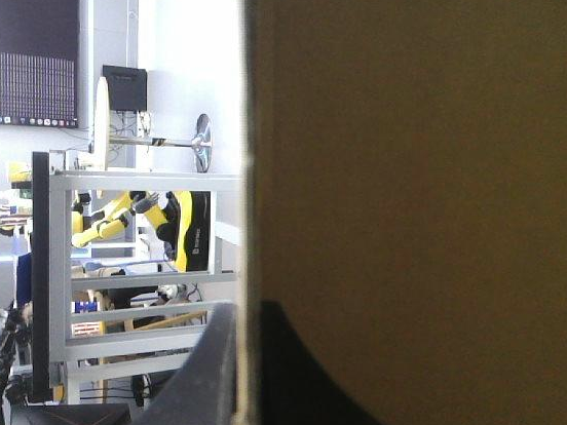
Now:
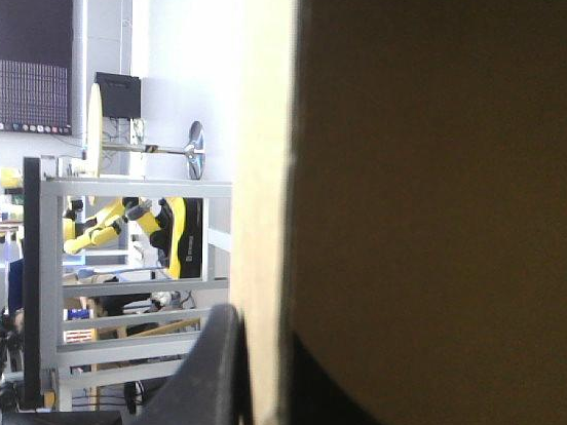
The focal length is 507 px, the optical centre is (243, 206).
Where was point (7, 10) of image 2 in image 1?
[14, 3]
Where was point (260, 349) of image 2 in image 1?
moved
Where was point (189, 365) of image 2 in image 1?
on the gripper
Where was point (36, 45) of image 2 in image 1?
[42, 38]
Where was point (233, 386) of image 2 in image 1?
on the gripper
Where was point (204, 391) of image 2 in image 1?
on the gripper
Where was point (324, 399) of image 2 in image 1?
on the gripper
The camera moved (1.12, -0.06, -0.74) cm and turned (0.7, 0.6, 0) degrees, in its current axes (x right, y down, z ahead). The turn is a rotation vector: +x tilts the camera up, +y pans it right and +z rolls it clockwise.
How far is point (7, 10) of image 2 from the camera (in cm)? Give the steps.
Match in image 1: (14, 3)
Lens distortion: small
With the camera's turn undone = (14, 3) rotated by (-0.7, -0.6, 0) degrees = (9, 9)
Parallax in x = 9 - 7 = 2 px, too small to triangulate
Depth ≈ 389.3 cm
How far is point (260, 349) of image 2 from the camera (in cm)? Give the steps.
Match in image 1: it moved, so can't triangulate
Depth ≈ 9.1 cm
